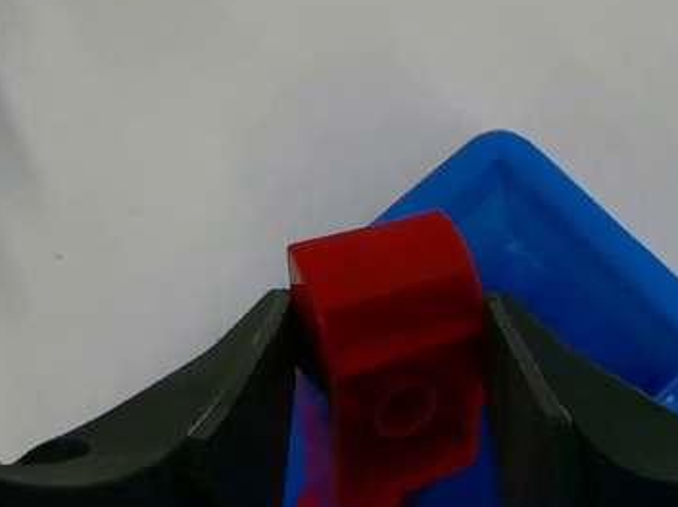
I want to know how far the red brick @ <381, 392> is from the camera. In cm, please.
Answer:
13.3
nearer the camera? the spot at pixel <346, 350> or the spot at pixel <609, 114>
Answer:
spot at pixel <346, 350>
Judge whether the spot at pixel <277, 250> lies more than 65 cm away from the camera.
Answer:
No.
